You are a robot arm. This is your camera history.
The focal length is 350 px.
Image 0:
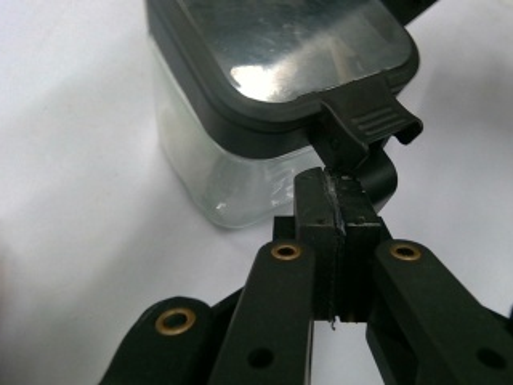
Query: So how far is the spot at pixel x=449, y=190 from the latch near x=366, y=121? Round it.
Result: Approximately 0.15 m.
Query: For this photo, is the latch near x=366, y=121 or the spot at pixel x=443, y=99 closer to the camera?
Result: The latch near x=366, y=121 is nearer the lens.
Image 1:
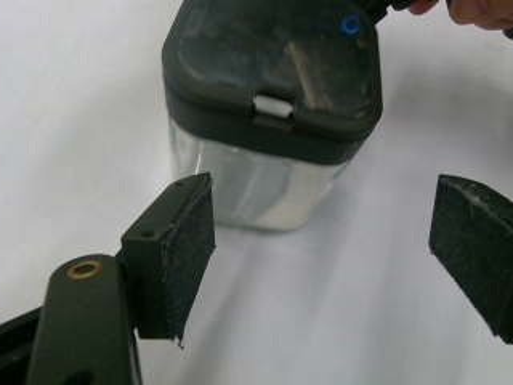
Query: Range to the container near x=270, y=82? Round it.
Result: The camera is 0.11 m from the container near x=270, y=82.
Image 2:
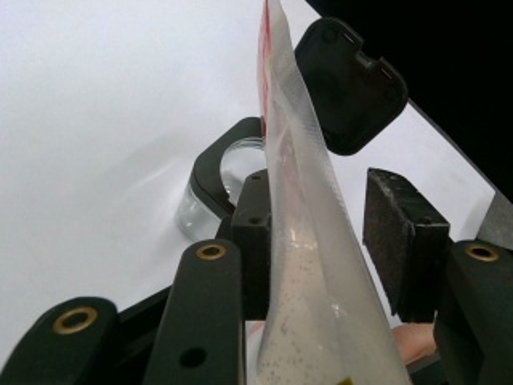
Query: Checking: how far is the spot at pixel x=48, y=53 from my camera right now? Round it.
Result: It's 0.30 m away.
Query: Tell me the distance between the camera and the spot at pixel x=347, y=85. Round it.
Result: Estimated at 0.20 m.
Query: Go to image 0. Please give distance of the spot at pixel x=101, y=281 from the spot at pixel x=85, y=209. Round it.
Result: Best guess: 0.03 m.
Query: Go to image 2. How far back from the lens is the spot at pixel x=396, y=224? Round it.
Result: That's 0.08 m.
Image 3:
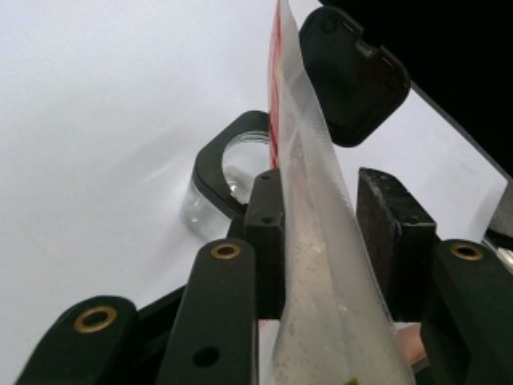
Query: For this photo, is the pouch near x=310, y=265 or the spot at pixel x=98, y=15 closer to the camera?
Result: Should be the pouch near x=310, y=265.
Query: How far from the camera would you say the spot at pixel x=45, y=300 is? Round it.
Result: That's 0.23 m.
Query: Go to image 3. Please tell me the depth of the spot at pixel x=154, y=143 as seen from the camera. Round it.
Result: About 0.30 m.
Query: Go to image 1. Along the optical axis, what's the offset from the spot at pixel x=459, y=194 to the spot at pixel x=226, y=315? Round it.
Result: Roughly 0.07 m.
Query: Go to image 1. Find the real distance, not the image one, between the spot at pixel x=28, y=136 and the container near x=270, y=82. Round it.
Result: It comes to 0.14 m.
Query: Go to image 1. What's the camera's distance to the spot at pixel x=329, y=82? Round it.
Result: Estimated at 0.12 m.
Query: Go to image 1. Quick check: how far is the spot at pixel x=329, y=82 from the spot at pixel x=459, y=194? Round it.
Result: Straight line: 0.06 m.
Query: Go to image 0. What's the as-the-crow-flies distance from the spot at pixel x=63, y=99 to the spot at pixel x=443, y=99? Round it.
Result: Best guess: 0.23 m.
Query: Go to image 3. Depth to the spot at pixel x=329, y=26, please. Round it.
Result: Looks like 0.19 m.
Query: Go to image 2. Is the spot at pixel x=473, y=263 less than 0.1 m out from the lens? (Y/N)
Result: Y
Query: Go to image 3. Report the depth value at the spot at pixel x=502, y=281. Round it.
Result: About 0.06 m.
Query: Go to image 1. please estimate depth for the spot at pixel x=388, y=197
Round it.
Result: 0.20 m or so.
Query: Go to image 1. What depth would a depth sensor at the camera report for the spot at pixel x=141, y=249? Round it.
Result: The spot at pixel x=141, y=249 sits about 0.07 m away.
